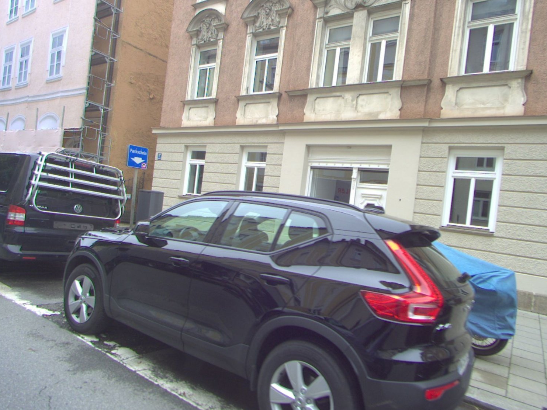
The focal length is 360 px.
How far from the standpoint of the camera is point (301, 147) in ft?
34.2

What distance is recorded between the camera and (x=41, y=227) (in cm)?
569

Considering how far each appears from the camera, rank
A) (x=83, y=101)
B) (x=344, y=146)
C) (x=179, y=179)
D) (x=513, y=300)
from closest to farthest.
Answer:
(x=513, y=300)
(x=344, y=146)
(x=179, y=179)
(x=83, y=101)

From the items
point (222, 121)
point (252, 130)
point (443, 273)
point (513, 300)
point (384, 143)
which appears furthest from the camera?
point (222, 121)

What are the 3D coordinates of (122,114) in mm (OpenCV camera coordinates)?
(-6666, -3850, 16416)

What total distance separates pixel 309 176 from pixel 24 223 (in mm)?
6966

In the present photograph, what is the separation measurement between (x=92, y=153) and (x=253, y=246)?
16.1 meters

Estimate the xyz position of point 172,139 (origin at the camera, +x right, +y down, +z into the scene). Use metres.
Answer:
(-3.74, -2.35, 13.75)

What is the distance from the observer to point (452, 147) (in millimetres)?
8267

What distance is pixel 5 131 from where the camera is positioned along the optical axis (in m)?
17.2

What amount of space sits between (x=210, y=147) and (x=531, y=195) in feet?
30.6

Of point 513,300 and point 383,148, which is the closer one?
point 513,300

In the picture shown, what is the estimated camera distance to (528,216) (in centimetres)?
723

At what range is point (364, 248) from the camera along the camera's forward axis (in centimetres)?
226

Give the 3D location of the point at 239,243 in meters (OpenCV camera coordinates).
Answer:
(-0.27, 0.30, 2.92)

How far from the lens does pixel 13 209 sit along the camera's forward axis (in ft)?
18.0

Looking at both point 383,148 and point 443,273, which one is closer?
point 443,273

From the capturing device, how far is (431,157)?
841cm

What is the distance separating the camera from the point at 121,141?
16525mm

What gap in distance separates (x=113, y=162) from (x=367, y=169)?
38.3 feet

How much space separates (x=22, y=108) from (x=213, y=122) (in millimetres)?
11591

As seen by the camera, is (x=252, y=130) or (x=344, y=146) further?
(x=252, y=130)

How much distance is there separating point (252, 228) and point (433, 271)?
1.63 metres
